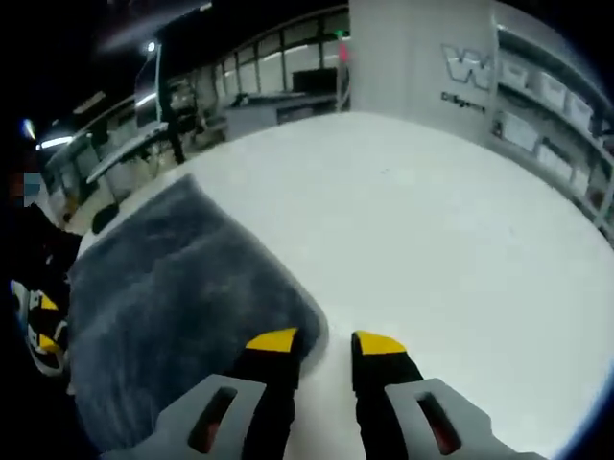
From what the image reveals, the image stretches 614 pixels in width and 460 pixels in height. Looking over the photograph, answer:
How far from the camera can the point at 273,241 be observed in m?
0.202

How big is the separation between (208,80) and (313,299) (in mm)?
5796

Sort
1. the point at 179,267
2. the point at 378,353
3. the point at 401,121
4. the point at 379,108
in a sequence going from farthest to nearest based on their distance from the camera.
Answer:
the point at 379,108 > the point at 401,121 > the point at 179,267 > the point at 378,353

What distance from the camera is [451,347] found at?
0.112 metres

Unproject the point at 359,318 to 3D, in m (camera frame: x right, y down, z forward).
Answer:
(0.029, 0.059, 0.139)

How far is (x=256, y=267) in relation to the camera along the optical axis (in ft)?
0.543

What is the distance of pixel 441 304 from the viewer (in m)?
0.140

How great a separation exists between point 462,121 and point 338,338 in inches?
100.90

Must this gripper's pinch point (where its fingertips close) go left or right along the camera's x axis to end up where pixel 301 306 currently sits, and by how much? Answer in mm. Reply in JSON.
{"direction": "left", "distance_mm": 25}

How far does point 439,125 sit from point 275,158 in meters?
2.366

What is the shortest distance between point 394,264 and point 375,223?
5.9 centimetres

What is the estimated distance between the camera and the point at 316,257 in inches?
7.25

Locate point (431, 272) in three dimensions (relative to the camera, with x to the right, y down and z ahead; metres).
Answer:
(0.101, 0.031, 0.164)

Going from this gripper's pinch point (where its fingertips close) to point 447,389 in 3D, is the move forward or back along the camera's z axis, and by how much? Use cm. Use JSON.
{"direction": "back", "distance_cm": 8.2}

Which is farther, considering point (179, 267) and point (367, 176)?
point (367, 176)

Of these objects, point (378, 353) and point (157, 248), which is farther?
point (157, 248)

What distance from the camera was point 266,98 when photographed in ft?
6.214

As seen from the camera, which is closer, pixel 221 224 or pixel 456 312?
pixel 456 312

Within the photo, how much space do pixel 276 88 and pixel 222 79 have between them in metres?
1.953

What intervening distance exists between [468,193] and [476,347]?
0.262 metres

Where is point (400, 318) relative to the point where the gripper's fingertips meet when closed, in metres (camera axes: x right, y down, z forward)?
(0.049, 0.005, 0.008)

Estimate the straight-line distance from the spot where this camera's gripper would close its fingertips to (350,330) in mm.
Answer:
15

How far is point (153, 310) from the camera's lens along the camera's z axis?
126 millimetres

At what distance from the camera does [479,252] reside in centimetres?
17.7

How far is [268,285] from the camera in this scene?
15.3 cm

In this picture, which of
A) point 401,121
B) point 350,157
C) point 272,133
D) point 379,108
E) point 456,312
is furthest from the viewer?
point 379,108

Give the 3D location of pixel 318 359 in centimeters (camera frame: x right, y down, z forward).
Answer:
(-0.1, 8.0, 11.7)
